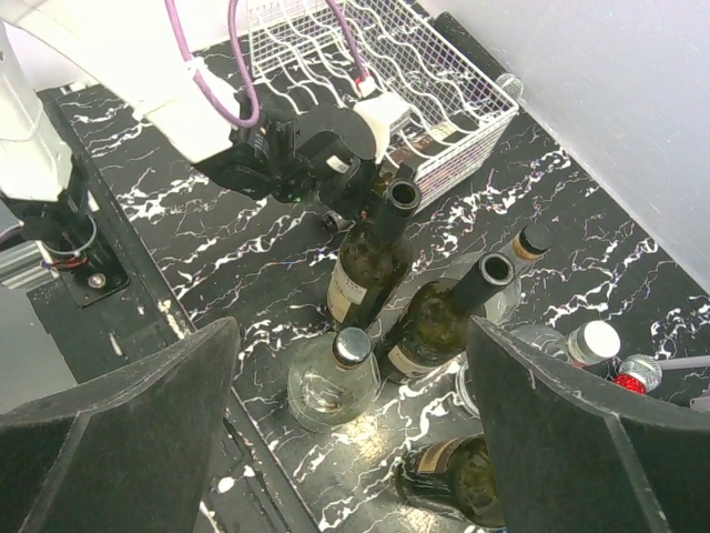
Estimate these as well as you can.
Q: Give the coordinates of the dark bottle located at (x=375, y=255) relative to where the fingertips meet when the gripper is closed, in centimetres, camera axes x right, y down, z forward.
A: (2.0, -3.4, 25.5)
